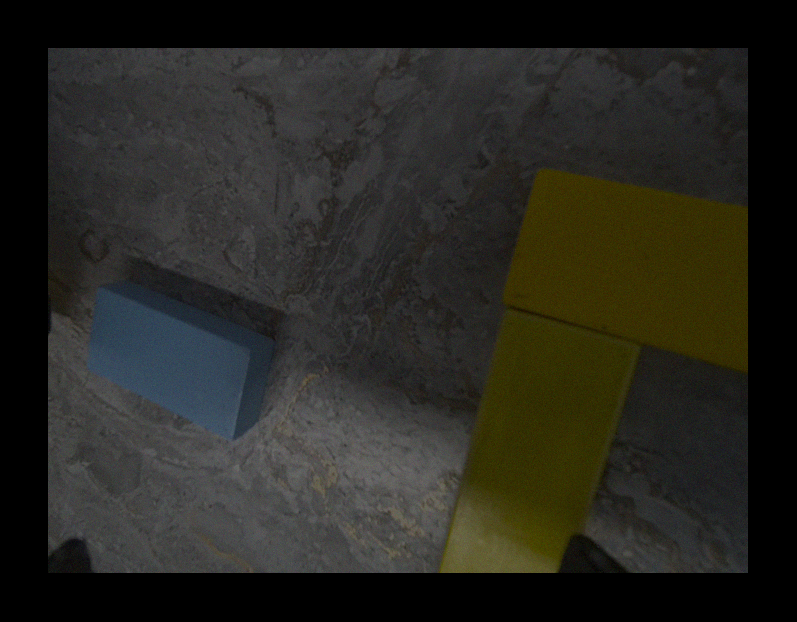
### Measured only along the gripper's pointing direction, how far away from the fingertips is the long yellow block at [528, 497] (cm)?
I'd say 2.0 centimetres.

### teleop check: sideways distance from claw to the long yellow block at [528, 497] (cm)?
That's 4.7 centimetres to the right.

